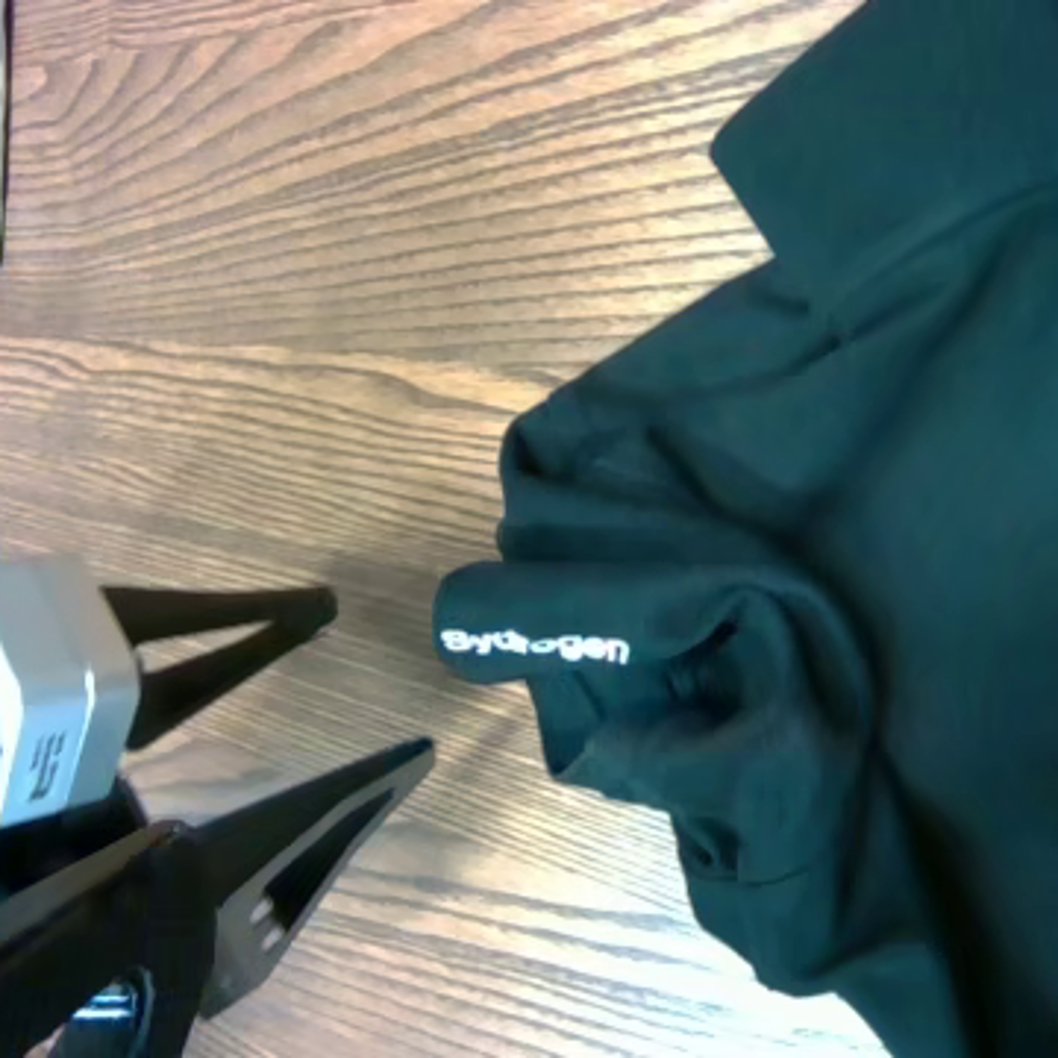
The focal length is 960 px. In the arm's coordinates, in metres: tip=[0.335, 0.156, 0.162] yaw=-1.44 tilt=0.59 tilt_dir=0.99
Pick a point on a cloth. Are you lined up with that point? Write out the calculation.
Cloth: pixel (1050, 542)
Spot straight below the gripper: (963, 626)
Offset right in the image: about 0.021 m
Offset up in the image: about 0.022 m
Image right, in the arm's axes = (cos(yaw), sin(yaw)) = (cos(-1.44), sin(-1.44)) = (0.130, -0.991)
Image up, in the arm's axes = (-sin(yaw), cos(yaw)) = (0.991, 0.130)
Move = offset right * image right + offset up * image up = 0.021 * (0.130, -0.991) + 0.022 * (0.991, 0.130) = (0.025, -0.018) m
Goal = tip + move = (0.335, 0.156) + (0.025, -0.018) = (0.360, 0.138) m
Length of the move = sqrt(0.025^2 + (-0.018)^2) = 0.031 m
Lined up (within 0.02 m)? 0.031 >= 0.02, so no
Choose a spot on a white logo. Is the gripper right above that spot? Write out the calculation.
White logo: pixel (586, 648)
Spot straight below the gripper: (963, 626)
Offset right in the image: about -0.090 m
Offset up in the image: about -0.006 m
Image right, in the arm's axes = (cos(yaw), sin(yaw)) = (cos(-1.44), sin(-1.44)) = (0.130, -0.991)
Image up, in the arm's axes = (-sin(yaw), cos(yaw)) = (0.991, 0.130)
Move = offset right * image right + offset up * image up = -0.090 * (0.130, -0.991) + (-0.006) * (0.991, 0.130) = (-0.018, 0.088) m
Goal = tip + move = (0.335, 0.156) + (-0.018, 0.088) = (0.317, 0.244) m
Length of the move = sqrt((-0.018)^2 + 0.088^2) = 0.090 m
Lined up (within 0.02 m)? 0.090 >= 0.02, so no
